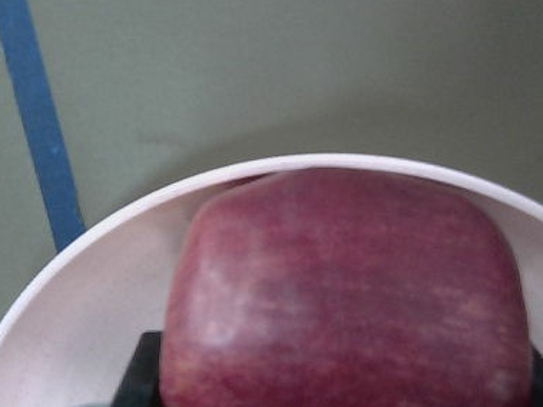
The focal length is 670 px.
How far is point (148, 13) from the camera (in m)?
0.17
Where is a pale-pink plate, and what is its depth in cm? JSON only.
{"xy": [59, 350], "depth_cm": 17.8}
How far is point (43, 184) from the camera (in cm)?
18.5
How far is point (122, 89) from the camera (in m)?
0.18
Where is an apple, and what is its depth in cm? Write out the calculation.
Location: (346, 363)
Endpoints: (162, 353), (530, 353)
Apparent size = 530 − 162 = 368 px
Real size ≈ 6.7 cm
Depth = focal length × real size / apparent size = 670 × 6.7 / 368 = 12.2 cm
